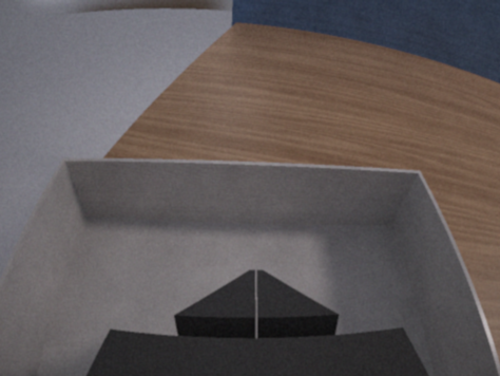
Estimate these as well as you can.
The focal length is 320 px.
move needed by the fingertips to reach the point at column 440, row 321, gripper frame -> Measured from the fingertips in the gripper frame, the point at column 440, row 321 lies 122 millimeters to the right, 53 millimeters down and 13 millimeters forward.
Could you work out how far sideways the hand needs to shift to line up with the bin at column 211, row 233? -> To be in line with the bin at column 211, row 233, the fingertips should slide 35 millimeters to the left.
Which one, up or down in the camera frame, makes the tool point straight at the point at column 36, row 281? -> For the jaws to point directly at the point at column 36, row 281, the camera frame direction is down.
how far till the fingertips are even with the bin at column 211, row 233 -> The remaining forward travel before the fingers are even with the bin at column 211, row 233 is 100 millimeters.
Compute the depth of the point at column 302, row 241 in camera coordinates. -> The camera's distance to the point at column 302, row 241 comes out to 249 millimeters.
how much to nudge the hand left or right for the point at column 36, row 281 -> I need to move sideways to line up with the point at column 36, row 281, and the move is 144 millimeters to the left.
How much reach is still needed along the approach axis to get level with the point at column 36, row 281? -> Along the gripper's pointing direction, the point at column 36, row 281 lies ahead of the fingertips by 16 millimeters.
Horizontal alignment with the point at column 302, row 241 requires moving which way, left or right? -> Compared with the jaws, the point at column 302, row 241 is off to the right.
